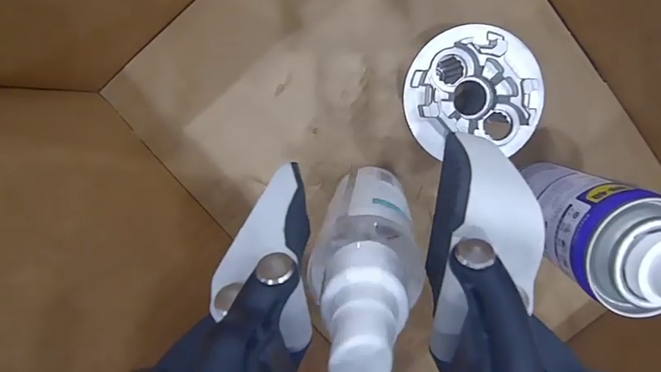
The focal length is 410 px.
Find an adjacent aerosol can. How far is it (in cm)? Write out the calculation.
Position in the image: (597, 241)
Opposite edges: (601, 304), (634, 187)
Size in the image = √((634 - 601)² + (304 - 187)²) = 122 px
Actual size ≈ 4.3 cm
Depth = focal length × actual size / size in the image = 410 × 4.3 / 122 = 14.5 cm
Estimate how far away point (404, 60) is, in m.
0.221
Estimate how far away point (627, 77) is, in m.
0.202
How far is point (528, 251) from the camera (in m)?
0.089
